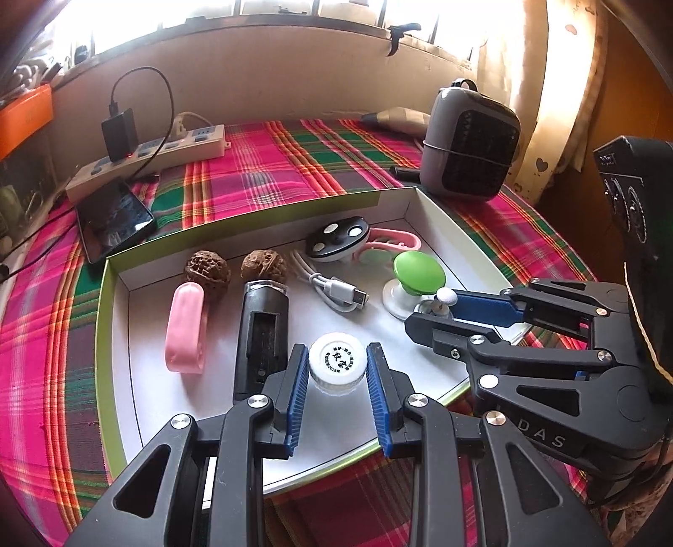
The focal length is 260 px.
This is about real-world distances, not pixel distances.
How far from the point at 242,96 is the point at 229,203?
296 millimetres

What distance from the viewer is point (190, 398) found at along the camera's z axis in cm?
11.1

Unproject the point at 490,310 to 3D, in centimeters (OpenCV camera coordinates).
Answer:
(9.1, 1.5, 13.5)

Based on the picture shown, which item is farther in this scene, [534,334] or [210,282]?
[534,334]

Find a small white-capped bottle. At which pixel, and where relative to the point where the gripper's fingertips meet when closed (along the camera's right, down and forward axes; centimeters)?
(337, 361), offset (0.1, -0.1, -1.9)

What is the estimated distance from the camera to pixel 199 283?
0.131 metres

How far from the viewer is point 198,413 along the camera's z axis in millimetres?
107

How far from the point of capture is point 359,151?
33.2cm

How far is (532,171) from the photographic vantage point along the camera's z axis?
0.626 m

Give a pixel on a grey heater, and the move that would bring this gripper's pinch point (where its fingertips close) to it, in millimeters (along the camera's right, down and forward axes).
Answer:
(468, 141), offset (135, -182, 80)

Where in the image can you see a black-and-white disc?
(337, 241)

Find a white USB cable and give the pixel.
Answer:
(337, 290)

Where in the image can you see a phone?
[113, 216]

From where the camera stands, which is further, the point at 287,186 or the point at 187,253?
the point at 287,186

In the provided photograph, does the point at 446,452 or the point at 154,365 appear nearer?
the point at 446,452

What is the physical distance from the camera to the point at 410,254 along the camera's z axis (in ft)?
0.505

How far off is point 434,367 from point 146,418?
0.167m

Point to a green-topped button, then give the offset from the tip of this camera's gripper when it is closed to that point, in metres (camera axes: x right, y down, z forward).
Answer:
(419, 274), offset (0.047, -0.041, 0.014)

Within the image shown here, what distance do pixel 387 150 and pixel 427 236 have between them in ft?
0.725

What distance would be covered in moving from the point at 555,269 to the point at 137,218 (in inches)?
17.79

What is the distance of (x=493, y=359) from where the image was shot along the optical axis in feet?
0.293

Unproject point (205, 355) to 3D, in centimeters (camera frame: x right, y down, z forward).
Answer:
(-7.2, 3.8, 12.6)

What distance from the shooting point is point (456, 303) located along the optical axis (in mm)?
149
